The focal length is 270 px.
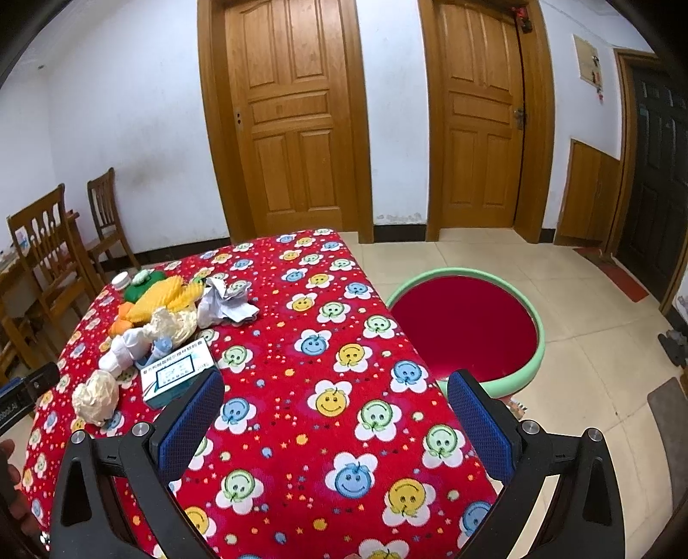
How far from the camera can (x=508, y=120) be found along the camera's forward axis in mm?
1325

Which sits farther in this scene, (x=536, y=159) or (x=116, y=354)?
(x=536, y=159)

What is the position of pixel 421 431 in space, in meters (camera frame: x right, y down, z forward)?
(0.064, 0.107, 0.178)

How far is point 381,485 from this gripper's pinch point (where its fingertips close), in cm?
10.3

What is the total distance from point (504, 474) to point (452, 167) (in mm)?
1939

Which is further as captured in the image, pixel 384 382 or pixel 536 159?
pixel 536 159

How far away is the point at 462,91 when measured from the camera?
4.069 ft

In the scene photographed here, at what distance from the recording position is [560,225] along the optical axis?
1.510 m

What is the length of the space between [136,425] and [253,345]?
217 millimetres

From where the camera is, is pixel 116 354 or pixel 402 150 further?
pixel 402 150

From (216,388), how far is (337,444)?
121mm

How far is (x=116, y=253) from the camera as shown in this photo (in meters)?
1.708

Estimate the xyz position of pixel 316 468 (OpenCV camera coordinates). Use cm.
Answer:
(-1.6, 12.7, 16.3)

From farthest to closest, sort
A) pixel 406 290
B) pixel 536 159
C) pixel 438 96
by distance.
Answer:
1. pixel 536 159
2. pixel 438 96
3. pixel 406 290

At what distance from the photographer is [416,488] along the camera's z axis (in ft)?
0.465

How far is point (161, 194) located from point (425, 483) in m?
2.074

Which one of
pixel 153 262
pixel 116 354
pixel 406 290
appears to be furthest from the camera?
pixel 153 262

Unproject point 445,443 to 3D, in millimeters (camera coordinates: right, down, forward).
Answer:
(82, 114, 166)

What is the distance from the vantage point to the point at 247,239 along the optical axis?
5.876 ft

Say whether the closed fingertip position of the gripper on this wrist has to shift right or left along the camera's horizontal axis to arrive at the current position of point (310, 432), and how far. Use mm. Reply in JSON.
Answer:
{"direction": "left", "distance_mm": 23}

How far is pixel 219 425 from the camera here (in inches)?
7.64

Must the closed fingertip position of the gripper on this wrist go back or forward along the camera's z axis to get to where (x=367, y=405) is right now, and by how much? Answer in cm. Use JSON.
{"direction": "forward", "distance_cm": 7.5}

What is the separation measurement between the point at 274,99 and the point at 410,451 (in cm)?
186.5

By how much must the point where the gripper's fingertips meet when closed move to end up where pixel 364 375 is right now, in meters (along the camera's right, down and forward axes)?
(0.023, 0.037, 0.101)

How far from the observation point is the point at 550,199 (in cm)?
141.1

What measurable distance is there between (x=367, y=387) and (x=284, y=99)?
70.03 inches

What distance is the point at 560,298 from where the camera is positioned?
3.596 feet
